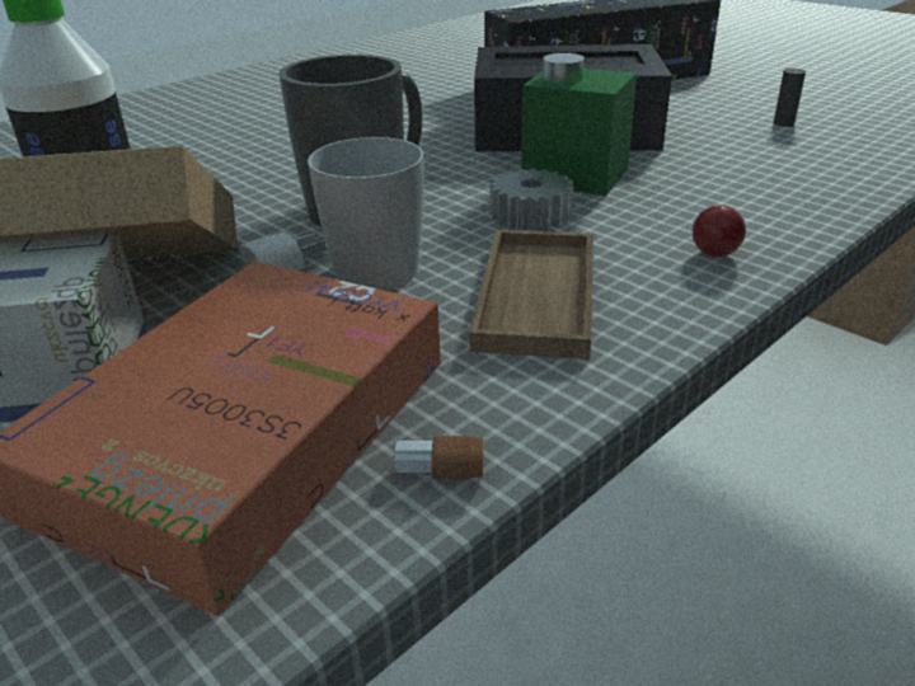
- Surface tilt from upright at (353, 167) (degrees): 3
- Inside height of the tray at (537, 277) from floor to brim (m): 0.008
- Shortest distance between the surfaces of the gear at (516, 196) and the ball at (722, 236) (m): 0.081
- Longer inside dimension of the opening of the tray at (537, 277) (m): 0.110
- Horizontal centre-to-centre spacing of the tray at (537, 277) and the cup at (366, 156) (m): 0.098
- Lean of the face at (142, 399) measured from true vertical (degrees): 90
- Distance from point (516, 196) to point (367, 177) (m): 0.127
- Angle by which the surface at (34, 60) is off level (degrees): 57
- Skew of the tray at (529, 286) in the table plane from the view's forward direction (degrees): 10
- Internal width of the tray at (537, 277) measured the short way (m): 0.052
